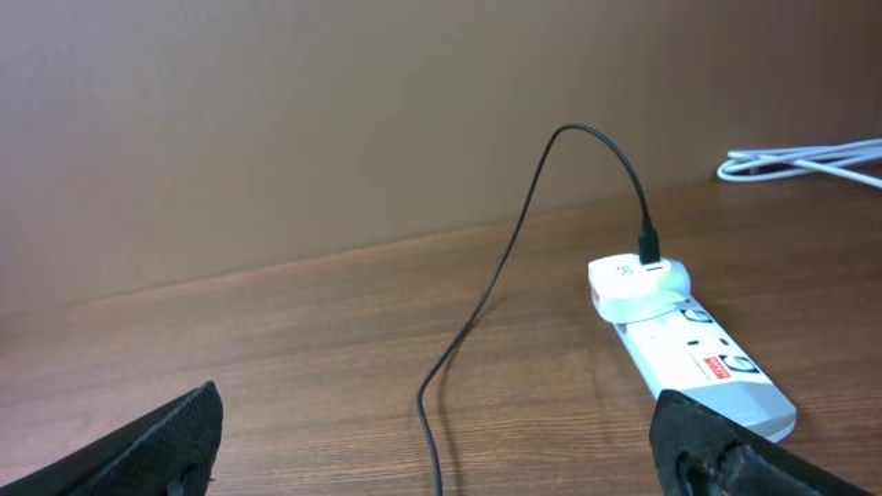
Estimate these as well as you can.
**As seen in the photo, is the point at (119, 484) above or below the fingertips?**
In the photo, the point at (119, 484) is below the fingertips.

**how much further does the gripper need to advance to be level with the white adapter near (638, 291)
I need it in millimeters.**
Something like 216 millimeters.

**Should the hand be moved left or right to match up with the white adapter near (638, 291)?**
Hmm, right.

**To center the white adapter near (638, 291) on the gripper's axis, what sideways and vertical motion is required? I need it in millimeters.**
It's 148 millimeters right and 96 millimeters down.

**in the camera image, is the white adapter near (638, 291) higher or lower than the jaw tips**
In the camera image, the white adapter near (638, 291) appears higher than the jaw tips.

